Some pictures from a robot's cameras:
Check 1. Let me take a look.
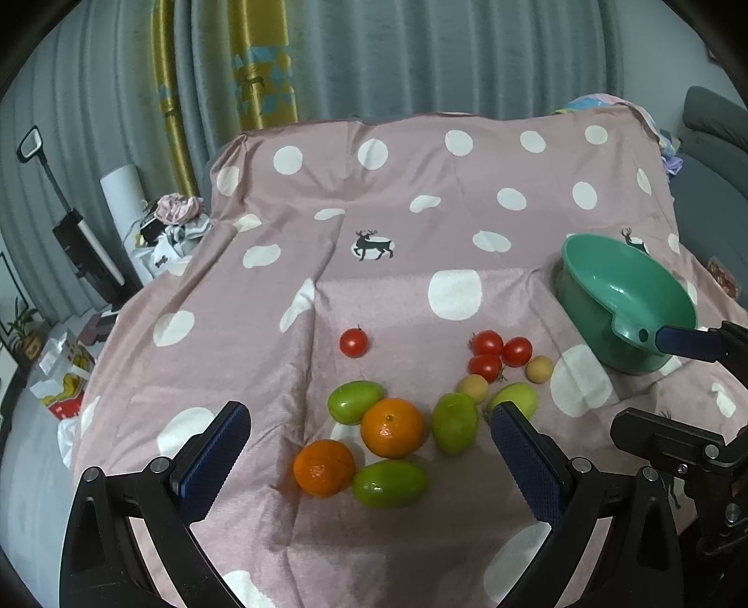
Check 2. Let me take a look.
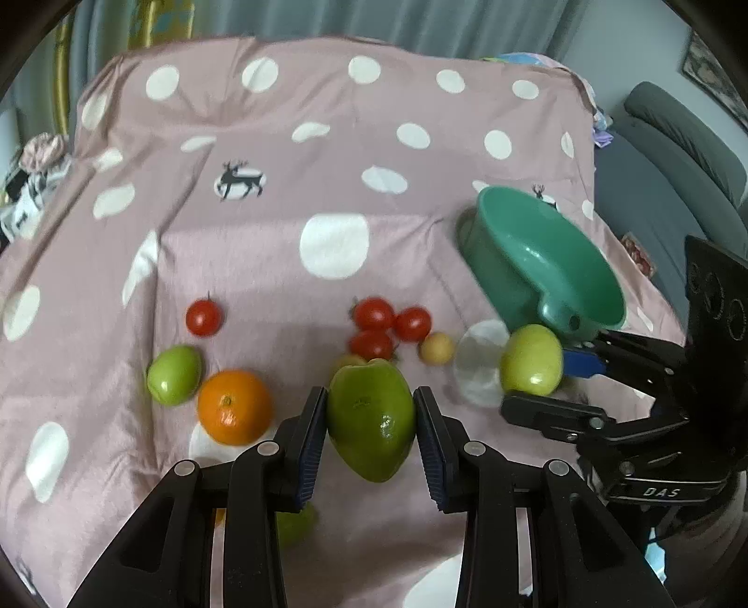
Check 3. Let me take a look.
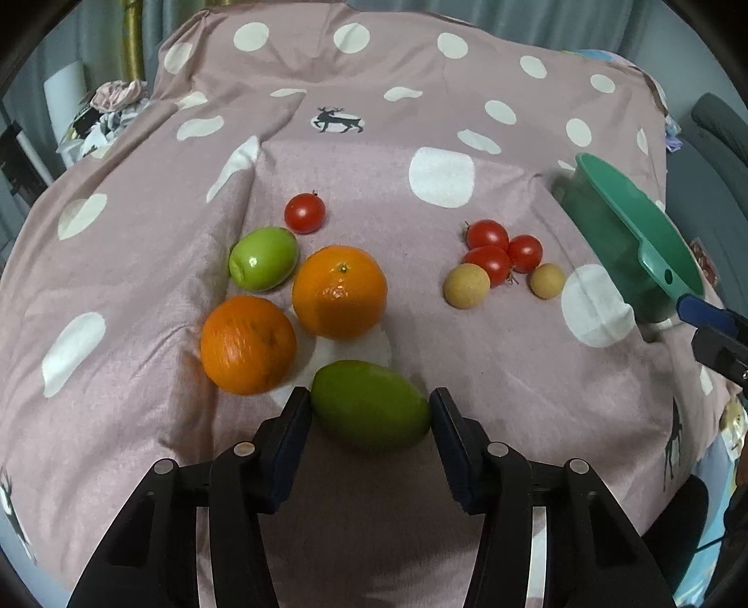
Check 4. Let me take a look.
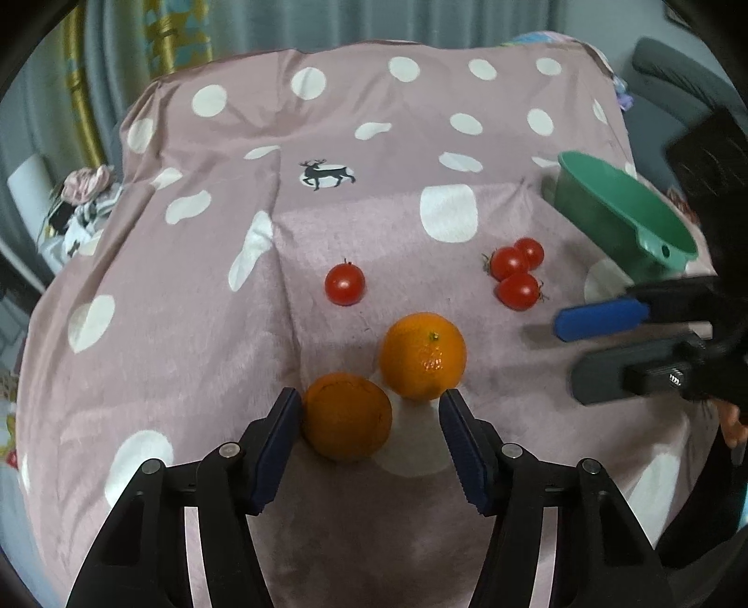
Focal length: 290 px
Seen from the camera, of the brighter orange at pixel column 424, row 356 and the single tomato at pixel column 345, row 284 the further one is the single tomato.
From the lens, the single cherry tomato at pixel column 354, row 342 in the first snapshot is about 276mm away.
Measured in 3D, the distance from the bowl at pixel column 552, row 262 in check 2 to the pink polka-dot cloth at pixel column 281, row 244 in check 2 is 341mm.
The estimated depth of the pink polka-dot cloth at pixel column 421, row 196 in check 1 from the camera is 569mm.
